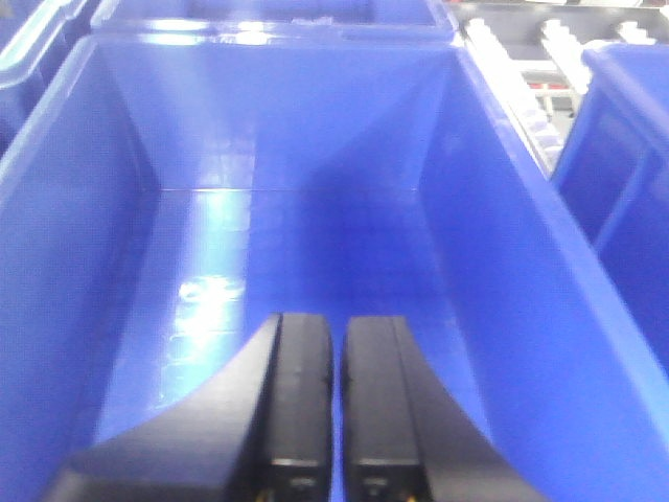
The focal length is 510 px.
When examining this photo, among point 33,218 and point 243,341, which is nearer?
point 33,218

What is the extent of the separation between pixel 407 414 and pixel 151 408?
34.6cm

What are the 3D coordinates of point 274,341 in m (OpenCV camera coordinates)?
(-0.009, 0.023, 0.106)

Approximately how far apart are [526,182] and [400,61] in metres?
0.190

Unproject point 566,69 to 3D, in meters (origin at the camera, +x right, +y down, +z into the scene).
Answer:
(0.409, -0.265, 0.867)

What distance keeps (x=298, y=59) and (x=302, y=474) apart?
0.431 meters

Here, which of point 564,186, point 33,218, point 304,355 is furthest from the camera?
point 564,186

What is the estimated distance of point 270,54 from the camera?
18.12 inches

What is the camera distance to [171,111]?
48.8cm

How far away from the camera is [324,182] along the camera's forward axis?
565 mm

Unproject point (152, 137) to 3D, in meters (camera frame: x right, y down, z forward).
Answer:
(-0.163, -0.089, 0.504)

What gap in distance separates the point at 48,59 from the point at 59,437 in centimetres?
28.2

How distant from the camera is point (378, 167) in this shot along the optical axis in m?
0.557

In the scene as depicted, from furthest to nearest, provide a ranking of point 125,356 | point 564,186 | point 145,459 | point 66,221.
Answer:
point 564,186 > point 125,356 > point 66,221 > point 145,459

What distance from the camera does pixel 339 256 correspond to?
0.506 metres

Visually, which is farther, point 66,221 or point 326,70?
point 326,70

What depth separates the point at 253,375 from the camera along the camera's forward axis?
91 mm

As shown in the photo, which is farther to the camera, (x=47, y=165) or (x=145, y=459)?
(x=47, y=165)

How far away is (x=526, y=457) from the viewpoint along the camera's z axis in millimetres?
337

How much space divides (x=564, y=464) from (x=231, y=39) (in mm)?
404

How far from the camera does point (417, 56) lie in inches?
18.70

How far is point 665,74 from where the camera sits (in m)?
0.486

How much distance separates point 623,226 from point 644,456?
261 millimetres
